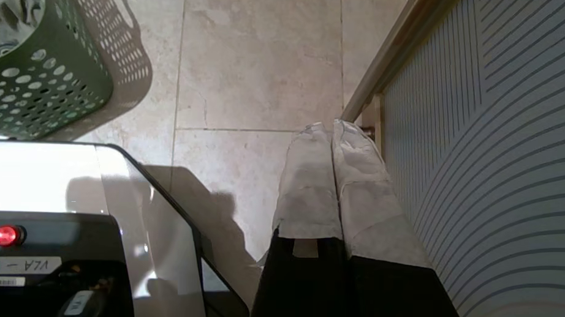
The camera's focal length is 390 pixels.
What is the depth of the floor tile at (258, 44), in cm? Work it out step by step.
Actual span ~ 32.1 cm
Edges: (182, 43), (339, 46)
Apparent span = sqrt((339 - 182)**2 + (46 - 43)**2) = 157 px
Depth = focal length * actual span / apparent span = 390 * 32.1 / 157 = 79.7 cm
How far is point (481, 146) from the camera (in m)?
0.35
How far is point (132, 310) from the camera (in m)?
0.47
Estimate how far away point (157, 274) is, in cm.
48.0
